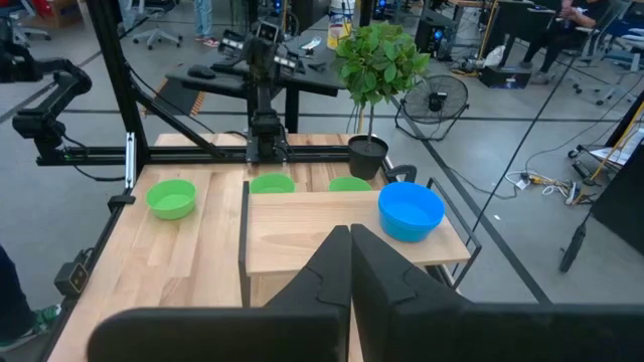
**What's the blue bowl near (410, 204)'s width? I need it in mm. Just the number.**
117

**Which has the larger distance to the camera, the green bowl near (171, 195) or the blue bowl near (410, 204)?**
green bowl

**Hey, how wide's the green bowl near (171, 195)? I need it in mm. Just the number.**
111

